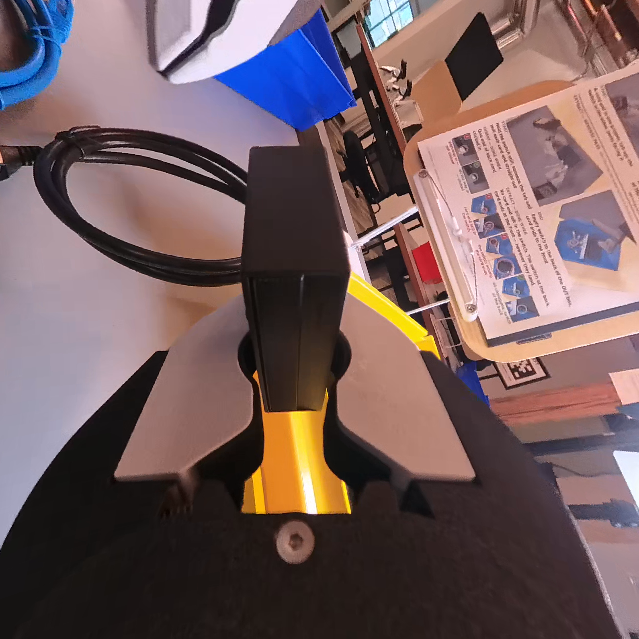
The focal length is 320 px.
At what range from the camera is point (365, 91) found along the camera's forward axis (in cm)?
199.6

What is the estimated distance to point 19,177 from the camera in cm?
14.2

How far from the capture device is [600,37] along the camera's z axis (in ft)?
11.54

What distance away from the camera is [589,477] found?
383.5 cm

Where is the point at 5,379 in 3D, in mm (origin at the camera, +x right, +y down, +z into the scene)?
(-123, 23, 117)

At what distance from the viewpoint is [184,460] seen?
0.207ft

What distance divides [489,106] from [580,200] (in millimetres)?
170

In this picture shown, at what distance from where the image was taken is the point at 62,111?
17.2cm

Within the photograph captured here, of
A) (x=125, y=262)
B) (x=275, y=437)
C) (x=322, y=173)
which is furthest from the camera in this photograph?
(x=275, y=437)

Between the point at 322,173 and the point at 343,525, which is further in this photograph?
the point at 322,173

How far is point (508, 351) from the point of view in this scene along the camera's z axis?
0.43 metres

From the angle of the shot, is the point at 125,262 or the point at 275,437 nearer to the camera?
the point at 125,262

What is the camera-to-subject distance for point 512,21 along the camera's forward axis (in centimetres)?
421.1

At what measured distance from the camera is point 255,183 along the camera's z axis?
83 millimetres

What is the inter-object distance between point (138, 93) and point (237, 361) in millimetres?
259

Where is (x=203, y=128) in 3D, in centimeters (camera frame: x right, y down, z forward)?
(-11.2, -18.2, 29.6)

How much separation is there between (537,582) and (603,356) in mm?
4351

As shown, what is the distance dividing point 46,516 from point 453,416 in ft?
0.27

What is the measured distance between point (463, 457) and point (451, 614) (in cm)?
2.9

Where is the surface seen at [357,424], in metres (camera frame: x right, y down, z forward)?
(0.008, 0.023, 0.074)

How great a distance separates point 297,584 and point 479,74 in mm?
2276

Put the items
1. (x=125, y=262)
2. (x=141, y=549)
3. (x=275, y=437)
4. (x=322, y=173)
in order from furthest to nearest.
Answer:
(x=275, y=437)
(x=125, y=262)
(x=322, y=173)
(x=141, y=549)
